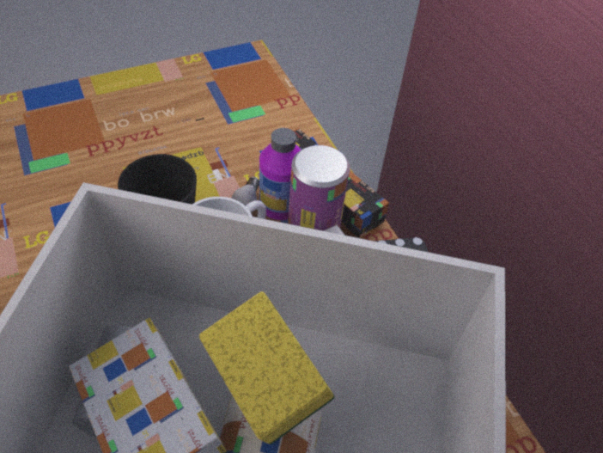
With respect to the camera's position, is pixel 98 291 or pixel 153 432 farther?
pixel 98 291

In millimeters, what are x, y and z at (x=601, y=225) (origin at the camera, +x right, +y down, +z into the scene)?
(442, -1, 884)

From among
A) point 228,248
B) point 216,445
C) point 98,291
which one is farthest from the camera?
point 98,291

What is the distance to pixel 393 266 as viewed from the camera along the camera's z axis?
550 millimetres

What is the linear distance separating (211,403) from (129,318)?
14.0 centimetres

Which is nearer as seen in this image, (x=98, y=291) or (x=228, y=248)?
(x=228, y=248)

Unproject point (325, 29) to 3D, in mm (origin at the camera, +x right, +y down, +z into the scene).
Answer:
(104, -871, 2634)

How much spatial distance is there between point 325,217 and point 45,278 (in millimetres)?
315

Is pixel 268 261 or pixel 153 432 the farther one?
pixel 268 261

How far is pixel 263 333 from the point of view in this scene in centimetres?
50.6

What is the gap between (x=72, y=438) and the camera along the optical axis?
22.79 inches

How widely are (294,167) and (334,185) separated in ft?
0.166

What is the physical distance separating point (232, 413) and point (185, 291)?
177 millimetres

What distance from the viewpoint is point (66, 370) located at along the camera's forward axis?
1.956ft

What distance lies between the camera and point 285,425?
1.578ft

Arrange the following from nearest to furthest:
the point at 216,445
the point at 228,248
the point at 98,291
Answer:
the point at 216,445, the point at 228,248, the point at 98,291

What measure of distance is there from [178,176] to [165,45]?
195.7 centimetres

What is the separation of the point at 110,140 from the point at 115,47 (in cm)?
180.1

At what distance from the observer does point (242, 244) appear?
575 mm

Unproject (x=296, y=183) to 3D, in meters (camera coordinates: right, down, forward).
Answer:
(-0.005, -0.048, 0.668)

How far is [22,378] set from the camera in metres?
0.512

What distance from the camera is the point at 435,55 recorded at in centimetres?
114.1

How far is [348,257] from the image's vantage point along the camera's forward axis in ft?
1.821
